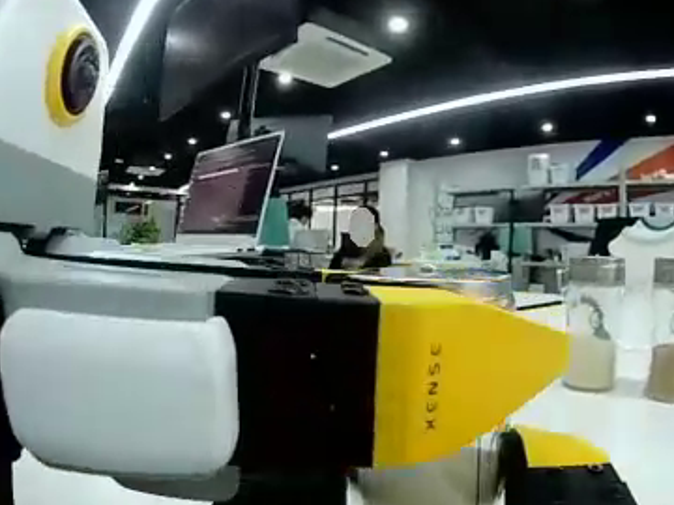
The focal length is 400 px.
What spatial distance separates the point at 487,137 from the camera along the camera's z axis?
5.205m

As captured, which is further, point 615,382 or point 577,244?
point 577,244

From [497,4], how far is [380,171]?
3.349 m

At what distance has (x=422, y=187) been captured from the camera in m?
5.751

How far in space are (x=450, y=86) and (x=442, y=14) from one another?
1.468 m

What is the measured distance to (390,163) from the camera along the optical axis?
231.35 inches

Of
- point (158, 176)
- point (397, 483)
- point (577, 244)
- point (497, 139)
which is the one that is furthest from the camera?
point (158, 176)

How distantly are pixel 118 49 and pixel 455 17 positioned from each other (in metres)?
2.991

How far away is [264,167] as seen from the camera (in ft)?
2.625

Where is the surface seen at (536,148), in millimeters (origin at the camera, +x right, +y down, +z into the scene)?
(2799, -1523, 5013)

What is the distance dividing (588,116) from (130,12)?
5532 mm

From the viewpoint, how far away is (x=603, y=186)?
4.207 metres

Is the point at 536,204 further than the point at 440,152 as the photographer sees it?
No

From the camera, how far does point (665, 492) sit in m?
0.121

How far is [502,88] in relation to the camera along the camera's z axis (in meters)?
3.770

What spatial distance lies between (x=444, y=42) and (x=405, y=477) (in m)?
3.944

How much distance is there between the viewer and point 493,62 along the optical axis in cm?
354.2

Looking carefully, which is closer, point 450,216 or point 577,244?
point 577,244

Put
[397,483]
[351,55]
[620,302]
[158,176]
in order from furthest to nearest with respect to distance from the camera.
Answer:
1. [158,176]
2. [351,55]
3. [620,302]
4. [397,483]

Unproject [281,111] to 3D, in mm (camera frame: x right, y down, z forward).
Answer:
(-760, -1775, 4809)

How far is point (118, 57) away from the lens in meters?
2.941

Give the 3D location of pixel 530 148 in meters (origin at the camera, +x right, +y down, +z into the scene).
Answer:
(2.726, -1.525, 5.053)

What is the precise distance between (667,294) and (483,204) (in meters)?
5.403
